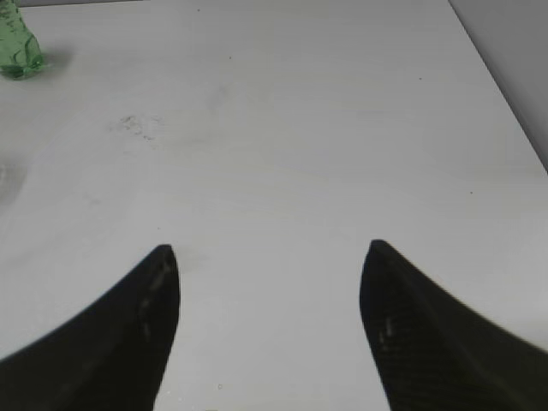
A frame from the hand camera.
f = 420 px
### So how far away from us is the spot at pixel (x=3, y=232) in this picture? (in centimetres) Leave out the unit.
39.3

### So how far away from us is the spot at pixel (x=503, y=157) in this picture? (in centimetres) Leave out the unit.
43.4

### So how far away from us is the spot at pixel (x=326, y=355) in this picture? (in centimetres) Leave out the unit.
32.1

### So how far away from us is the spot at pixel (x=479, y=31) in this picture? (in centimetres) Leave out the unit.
56.1

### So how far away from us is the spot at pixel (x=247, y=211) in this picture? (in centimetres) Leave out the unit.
40.2

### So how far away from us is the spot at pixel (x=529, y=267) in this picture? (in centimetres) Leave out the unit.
36.2

